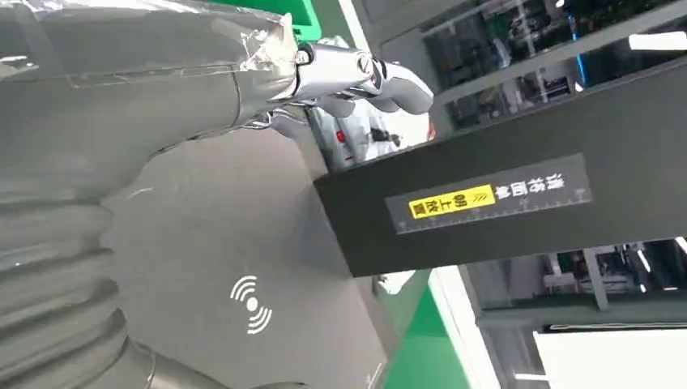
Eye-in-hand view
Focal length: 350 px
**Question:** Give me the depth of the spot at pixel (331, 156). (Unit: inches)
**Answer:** ~18.2 in

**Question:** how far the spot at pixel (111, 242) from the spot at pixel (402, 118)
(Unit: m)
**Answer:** ~0.414 m

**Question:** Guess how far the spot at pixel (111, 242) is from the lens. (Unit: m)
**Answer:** ~0.227 m

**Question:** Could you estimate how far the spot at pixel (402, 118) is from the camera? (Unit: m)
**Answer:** ~0.531 m

